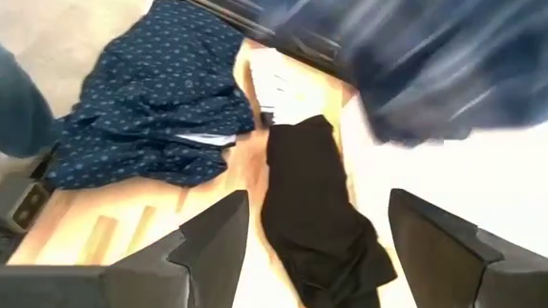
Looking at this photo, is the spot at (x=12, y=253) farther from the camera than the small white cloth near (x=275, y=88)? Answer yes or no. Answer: No.
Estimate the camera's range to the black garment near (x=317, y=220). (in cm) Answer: It's roughly 40.1 centimetres from the lens.
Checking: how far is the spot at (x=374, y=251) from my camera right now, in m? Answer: It's roughly 0.403 metres from the lens.
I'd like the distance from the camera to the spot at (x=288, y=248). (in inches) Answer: Depth: 15.8 inches.
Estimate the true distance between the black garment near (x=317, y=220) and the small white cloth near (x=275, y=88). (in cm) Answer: 25.0 centimetres
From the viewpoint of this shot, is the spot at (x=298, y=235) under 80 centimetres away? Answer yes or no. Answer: Yes.
